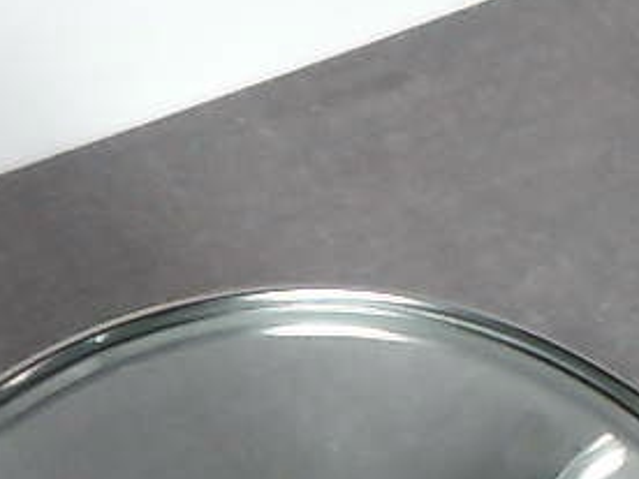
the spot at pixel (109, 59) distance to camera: 57.5 centimeters
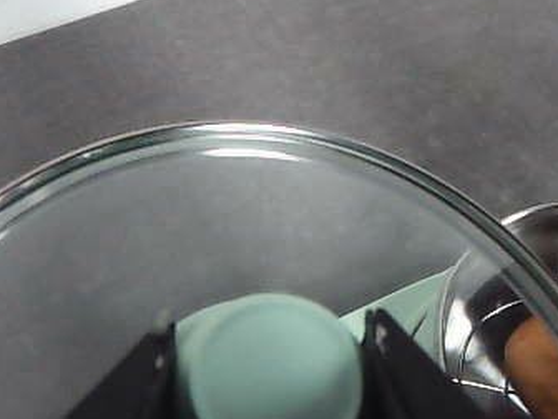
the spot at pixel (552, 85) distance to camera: 58.2 centimeters
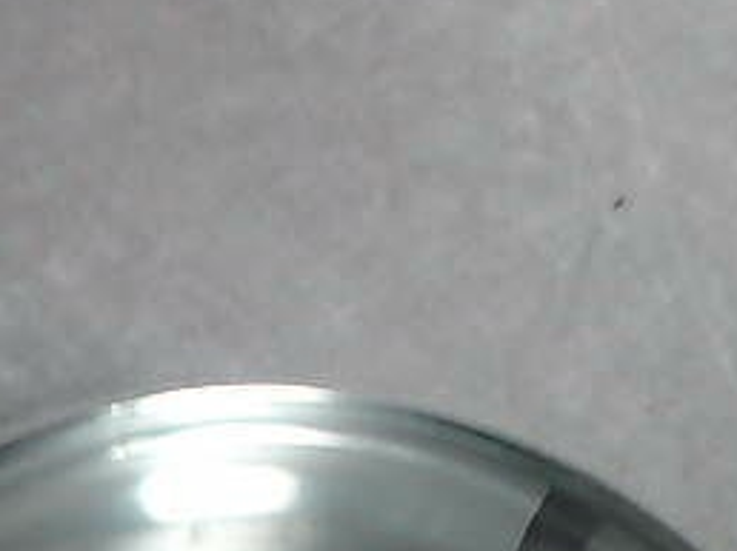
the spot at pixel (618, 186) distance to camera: 46.4 centimeters
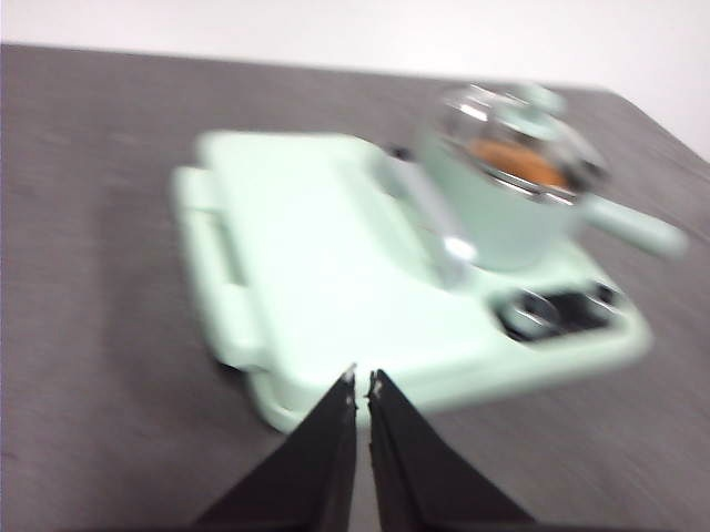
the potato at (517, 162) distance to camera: 42.9 centimeters
